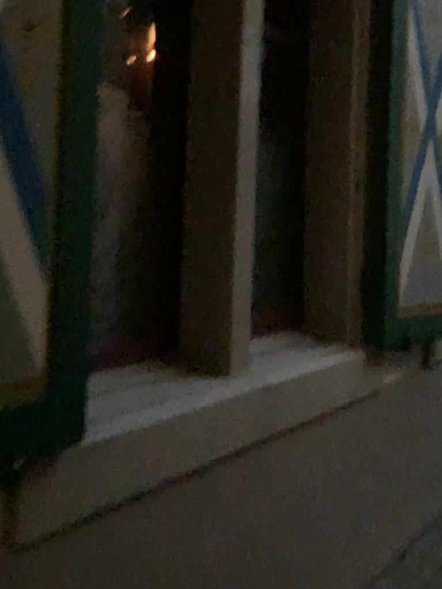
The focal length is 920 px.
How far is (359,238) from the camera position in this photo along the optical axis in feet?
10.4

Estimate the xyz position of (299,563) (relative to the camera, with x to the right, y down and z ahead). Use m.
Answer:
(0.23, 0.78, 2.85)

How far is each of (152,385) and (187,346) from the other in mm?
220

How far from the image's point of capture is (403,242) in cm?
335

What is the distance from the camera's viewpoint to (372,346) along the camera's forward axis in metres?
3.26

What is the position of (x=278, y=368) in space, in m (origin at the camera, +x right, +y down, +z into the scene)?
(0.16, 0.21, 2.74)

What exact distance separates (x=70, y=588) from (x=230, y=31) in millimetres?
1427

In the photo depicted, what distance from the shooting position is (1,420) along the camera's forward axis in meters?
1.57

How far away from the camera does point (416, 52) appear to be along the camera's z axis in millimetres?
3333

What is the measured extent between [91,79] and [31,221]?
318mm

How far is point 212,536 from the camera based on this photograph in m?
2.37

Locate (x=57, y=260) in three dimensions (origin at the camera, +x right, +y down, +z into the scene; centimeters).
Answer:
(-30, -6, 169)

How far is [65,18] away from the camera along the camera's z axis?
163 cm

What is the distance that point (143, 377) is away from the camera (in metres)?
2.37

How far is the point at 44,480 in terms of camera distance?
177 centimetres
